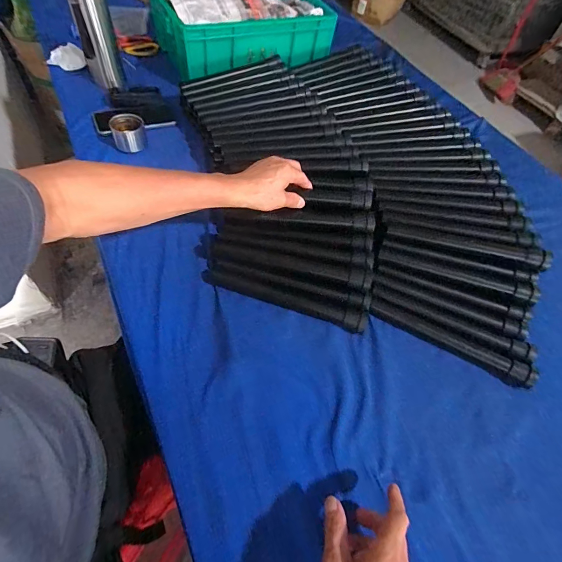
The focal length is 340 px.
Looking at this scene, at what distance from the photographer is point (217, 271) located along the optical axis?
54.6cm

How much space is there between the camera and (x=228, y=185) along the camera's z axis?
478 mm

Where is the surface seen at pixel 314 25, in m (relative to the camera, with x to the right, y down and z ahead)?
(0.083, -0.625, 0.842)

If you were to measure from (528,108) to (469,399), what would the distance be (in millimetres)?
2480

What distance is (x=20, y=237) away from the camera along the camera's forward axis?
286 mm

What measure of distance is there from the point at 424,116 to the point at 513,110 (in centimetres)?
206.8

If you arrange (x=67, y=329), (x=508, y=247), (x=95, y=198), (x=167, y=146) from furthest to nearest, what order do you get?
(x=67, y=329)
(x=167, y=146)
(x=508, y=247)
(x=95, y=198)

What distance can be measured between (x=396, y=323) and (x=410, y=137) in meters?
0.410

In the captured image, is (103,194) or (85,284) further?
(85,284)

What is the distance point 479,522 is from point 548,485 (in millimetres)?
103

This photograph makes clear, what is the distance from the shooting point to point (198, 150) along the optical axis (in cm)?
73.5

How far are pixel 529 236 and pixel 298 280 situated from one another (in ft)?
1.221

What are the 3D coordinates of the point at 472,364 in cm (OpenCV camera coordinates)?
(28.0, 12.2, 50.4)

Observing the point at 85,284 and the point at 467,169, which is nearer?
the point at 467,169

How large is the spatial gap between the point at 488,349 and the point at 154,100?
840 millimetres

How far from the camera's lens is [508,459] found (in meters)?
0.433

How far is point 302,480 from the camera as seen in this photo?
40.1cm

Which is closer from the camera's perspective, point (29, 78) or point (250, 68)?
point (250, 68)

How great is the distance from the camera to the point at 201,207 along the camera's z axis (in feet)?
1.559

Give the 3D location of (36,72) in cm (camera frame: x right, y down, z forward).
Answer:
(-93.0, -79.2, 130.5)

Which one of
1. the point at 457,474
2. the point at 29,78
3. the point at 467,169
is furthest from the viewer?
the point at 29,78

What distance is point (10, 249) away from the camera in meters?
0.275

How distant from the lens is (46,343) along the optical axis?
51.2cm
